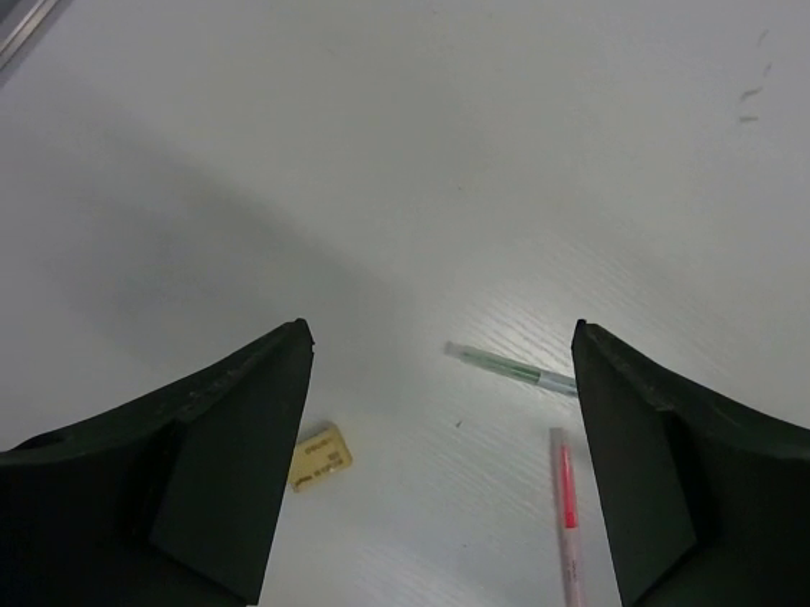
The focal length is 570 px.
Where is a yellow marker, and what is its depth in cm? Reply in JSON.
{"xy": [321, 455], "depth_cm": 29.9}
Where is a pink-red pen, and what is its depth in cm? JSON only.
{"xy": [570, 545], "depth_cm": 31.9}
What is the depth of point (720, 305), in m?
0.34
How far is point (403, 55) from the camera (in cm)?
32.4
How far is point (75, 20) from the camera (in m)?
0.30
